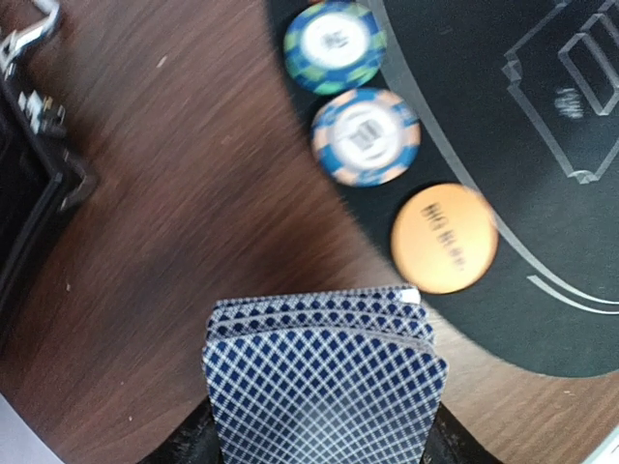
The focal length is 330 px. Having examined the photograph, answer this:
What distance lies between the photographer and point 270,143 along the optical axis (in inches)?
5.41

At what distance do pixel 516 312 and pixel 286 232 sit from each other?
12.5 centimetres

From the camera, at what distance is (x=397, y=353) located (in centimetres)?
7.1

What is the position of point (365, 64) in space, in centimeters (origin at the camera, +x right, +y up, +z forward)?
(2.0, 7.4, 12.1)

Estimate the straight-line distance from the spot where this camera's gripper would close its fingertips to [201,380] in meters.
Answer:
0.087

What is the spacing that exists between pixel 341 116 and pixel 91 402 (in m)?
0.217

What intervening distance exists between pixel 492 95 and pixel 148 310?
0.201 m

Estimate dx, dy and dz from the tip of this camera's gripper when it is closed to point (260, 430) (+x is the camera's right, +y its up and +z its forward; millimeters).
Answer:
(-16, 5, -21)

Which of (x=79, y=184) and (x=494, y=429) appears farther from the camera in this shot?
(x=494, y=429)

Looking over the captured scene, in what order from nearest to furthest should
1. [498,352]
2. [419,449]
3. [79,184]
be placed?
[419,449] → [79,184] → [498,352]

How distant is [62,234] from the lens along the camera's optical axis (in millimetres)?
141

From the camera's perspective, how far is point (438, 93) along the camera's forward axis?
0.434ft

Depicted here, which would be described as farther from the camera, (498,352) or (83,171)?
(498,352)

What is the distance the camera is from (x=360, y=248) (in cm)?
14.3

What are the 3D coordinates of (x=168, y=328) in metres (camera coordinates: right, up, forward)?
(-0.075, -0.043, 0.148)

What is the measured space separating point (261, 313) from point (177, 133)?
101 millimetres

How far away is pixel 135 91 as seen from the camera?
0.133m

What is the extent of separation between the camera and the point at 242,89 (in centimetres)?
13.4

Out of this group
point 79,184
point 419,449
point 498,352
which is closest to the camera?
point 419,449

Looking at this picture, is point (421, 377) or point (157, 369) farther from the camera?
point (157, 369)

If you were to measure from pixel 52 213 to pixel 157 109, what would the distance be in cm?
7.0

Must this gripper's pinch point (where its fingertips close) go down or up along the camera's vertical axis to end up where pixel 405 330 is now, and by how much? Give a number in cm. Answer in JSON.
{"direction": "up", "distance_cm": 3.0}

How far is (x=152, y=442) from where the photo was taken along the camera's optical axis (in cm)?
15.7

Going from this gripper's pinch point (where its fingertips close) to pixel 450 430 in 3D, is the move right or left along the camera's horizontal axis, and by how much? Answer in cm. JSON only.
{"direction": "right", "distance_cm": 3.0}

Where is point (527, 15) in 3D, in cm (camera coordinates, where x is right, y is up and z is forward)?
(11.7, 12.6, 12.6)

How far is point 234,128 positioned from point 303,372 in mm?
109

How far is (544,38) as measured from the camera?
128mm
